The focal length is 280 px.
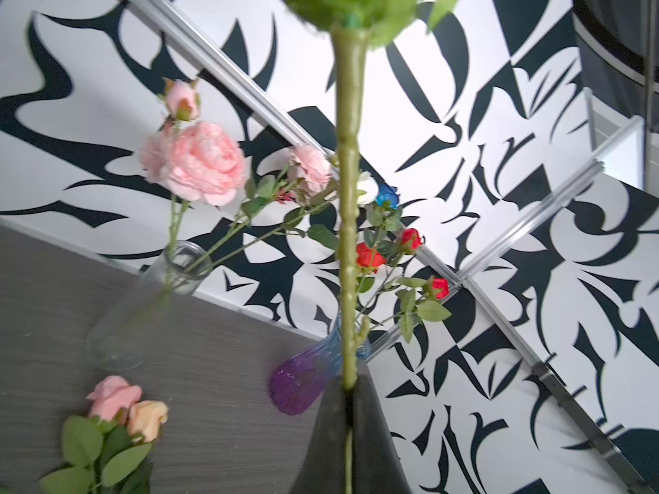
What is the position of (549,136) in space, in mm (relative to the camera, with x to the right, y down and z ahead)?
(573, -270, 675)

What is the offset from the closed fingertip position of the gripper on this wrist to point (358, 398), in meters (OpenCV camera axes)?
(0.003, -0.007, -0.016)

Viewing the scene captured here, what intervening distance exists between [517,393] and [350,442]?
851 mm

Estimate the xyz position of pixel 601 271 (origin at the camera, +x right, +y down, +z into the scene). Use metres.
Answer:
(0.710, 0.061, 0.679)

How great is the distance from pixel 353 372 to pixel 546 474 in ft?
2.765

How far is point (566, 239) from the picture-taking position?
76.2cm

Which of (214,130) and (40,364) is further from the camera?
(40,364)

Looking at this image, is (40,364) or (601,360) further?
(601,360)

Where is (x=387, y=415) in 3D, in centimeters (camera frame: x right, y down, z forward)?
(19.6, 52.0, 92.7)

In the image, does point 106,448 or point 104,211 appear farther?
point 104,211

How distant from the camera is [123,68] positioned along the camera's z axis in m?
0.413

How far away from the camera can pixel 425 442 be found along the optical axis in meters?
0.817

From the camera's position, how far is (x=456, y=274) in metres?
0.911

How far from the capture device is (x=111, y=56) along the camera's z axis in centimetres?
40.2

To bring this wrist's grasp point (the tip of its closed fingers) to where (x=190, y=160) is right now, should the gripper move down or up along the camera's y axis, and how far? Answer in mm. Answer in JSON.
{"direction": "up", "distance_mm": 122}

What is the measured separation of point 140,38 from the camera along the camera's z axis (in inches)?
15.44

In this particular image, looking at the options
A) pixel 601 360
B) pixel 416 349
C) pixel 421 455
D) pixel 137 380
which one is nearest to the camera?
pixel 137 380

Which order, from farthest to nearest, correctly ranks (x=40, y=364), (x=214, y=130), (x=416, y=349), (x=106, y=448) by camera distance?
(x=416, y=349) > (x=40, y=364) > (x=106, y=448) > (x=214, y=130)

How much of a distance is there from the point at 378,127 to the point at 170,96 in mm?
406

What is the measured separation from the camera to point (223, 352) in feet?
1.971

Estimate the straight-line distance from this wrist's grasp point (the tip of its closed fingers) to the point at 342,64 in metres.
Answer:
0.092

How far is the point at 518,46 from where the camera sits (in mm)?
518

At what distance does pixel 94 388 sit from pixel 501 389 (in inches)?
34.45

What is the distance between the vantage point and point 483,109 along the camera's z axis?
58.3 centimetres

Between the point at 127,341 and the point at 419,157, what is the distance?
24.72 inches

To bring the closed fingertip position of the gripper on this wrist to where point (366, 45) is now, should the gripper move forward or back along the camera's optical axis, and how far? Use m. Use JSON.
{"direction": "back", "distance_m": 0.042}

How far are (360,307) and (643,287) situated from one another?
0.707 metres
